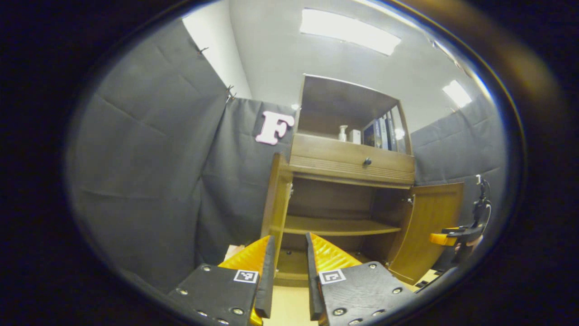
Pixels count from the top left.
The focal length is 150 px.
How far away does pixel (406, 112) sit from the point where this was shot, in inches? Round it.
It's about 23 inches away.
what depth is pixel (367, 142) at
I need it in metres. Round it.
I'd say 0.77 metres.
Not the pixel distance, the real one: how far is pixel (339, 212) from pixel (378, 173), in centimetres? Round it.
About 42 centimetres.
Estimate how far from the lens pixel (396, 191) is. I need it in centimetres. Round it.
Close to 59 centimetres.
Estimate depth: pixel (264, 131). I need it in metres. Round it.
1.12 metres.
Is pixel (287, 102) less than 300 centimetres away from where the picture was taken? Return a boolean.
True
